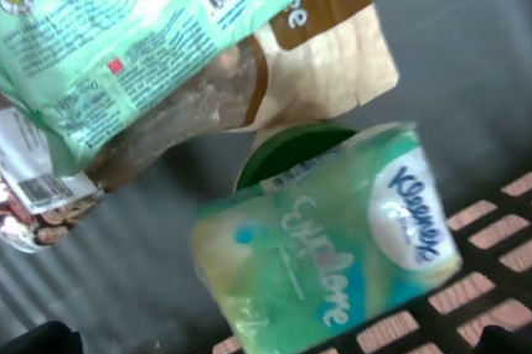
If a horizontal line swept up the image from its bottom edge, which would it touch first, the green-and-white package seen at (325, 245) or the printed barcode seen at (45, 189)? the green-and-white package
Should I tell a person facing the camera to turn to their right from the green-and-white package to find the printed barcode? yes
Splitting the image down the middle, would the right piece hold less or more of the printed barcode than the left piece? less
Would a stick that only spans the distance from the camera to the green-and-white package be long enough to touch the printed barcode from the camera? no
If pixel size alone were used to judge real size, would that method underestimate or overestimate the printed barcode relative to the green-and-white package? underestimate
